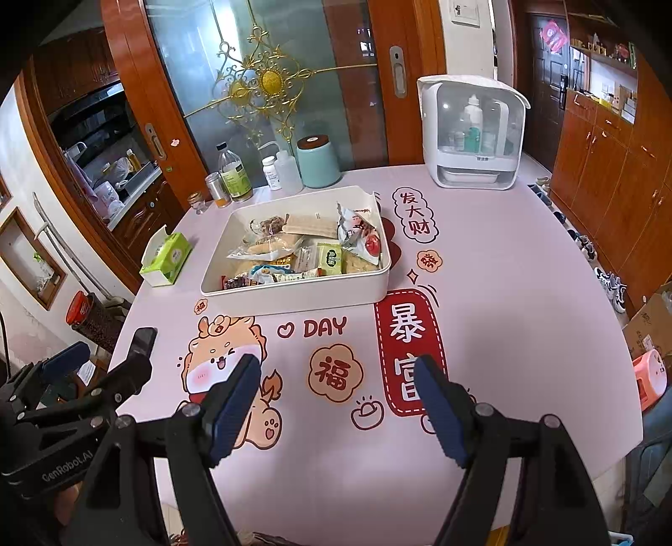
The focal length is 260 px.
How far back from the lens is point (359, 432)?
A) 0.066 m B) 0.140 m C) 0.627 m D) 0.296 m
D) 0.296 m

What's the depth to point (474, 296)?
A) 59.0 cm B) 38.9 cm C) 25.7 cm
B) 38.9 cm

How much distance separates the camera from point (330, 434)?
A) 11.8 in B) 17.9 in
A) 11.8 in

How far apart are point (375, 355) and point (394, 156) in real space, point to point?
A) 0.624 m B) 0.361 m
A) 0.624 m

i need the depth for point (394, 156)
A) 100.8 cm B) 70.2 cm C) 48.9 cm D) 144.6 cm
B) 70.2 cm

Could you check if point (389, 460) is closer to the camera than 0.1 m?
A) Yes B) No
B) No

